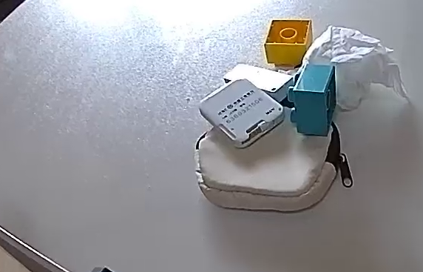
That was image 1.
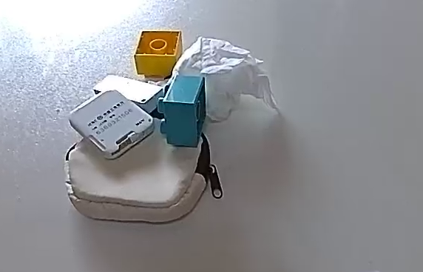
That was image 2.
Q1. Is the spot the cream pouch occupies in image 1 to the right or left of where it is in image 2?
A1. right

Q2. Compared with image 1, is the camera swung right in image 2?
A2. yes

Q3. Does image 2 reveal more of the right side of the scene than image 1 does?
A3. yes

